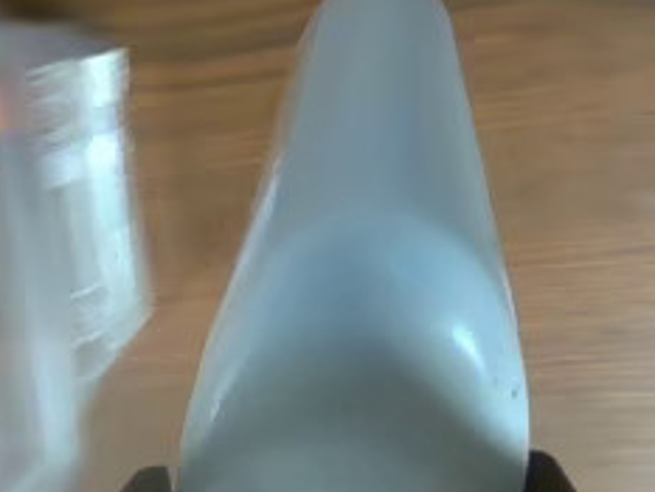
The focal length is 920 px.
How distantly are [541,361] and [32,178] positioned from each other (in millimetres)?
179

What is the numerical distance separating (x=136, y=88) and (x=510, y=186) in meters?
0.128

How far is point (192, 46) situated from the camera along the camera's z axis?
297mm

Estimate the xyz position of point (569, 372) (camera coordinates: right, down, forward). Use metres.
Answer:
(0.080, 0.042, 0.310)

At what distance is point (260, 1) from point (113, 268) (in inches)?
3.84

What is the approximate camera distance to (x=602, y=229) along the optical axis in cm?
29.5

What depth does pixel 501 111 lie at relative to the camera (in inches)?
11.37

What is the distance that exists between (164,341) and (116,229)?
0.057 meters

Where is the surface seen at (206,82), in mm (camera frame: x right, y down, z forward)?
(-40, -54, 300)

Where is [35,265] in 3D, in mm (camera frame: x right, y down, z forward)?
(-71, 5, 219)

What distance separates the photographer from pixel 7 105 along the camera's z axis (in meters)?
0.209

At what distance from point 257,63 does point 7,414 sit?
0.548ft

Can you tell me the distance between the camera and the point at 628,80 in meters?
0.281

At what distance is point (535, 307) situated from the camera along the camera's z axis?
0.306 m

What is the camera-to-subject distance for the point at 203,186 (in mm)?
310

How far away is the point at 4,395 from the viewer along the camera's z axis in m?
0.345

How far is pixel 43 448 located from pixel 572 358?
172 mm

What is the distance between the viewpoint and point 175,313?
0.325 metres
